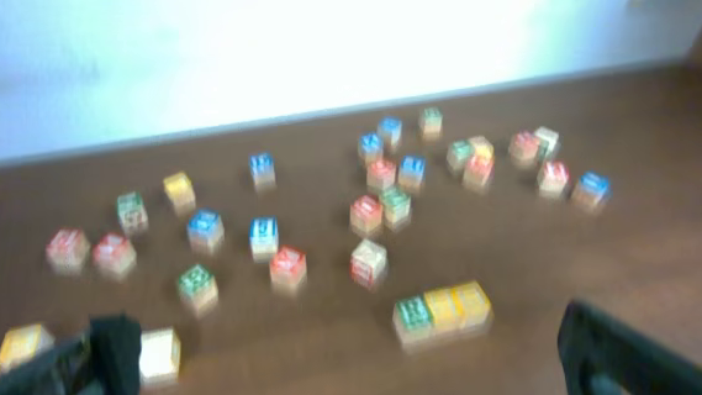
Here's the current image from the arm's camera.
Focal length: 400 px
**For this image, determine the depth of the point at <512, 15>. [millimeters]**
Roughly 734mm

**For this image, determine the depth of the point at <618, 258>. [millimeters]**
Roughly 491mm

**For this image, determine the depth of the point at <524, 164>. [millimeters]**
Roughly 627mm

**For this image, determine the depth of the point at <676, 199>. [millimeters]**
Roughly 574mm

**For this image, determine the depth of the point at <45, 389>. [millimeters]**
Roughly 66mm

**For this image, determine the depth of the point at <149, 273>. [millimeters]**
Roughly 458mm

